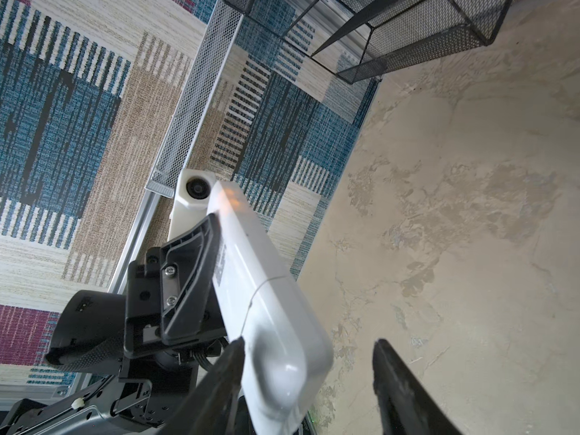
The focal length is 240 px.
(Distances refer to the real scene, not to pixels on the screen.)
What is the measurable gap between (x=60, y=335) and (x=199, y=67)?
487 millimetres

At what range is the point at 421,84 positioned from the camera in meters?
0.461

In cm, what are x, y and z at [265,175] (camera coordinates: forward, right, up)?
(65.3, -6.0, 10.4)

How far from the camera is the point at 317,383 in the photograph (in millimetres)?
85

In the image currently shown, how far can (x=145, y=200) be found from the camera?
1.845 feet

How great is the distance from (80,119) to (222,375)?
63.6cm

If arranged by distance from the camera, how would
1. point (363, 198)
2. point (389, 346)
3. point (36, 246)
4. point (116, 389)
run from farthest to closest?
point (36, 246)
point (363, 198)
point (116, 389)
point (389, 346)

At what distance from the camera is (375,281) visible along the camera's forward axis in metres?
0.415

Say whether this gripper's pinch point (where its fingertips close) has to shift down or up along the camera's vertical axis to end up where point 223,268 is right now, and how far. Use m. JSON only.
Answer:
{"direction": "up", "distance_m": 0.023}

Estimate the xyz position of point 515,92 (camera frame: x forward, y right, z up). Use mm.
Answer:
(294, 295, 152)

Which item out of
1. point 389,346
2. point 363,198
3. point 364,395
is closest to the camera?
point 389,346

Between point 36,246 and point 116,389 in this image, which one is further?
point 36,246

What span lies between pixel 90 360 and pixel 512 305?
15.72 inches

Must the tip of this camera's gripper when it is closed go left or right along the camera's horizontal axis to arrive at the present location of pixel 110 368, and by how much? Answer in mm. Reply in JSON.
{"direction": "left", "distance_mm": 169}

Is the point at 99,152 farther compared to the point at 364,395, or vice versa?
the point at 99,152

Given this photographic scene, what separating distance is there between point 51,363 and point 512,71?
586 mm

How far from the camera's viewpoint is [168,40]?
0.528m

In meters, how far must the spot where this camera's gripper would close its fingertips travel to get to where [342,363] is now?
0.394

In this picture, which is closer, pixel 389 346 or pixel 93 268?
pixel 389 346

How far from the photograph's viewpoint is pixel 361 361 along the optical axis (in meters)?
0.391

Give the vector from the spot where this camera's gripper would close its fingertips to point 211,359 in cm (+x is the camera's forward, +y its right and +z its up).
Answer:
(17.1, -8.7, -8.9)

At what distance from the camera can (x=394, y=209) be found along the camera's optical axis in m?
0.426

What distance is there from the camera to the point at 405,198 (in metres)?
0.409

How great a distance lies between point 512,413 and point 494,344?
0.179 ft

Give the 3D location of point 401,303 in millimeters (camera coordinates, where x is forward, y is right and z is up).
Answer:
(356, 169, -120)

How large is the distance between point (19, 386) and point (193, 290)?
2.535ft

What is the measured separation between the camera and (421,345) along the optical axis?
1.017ft
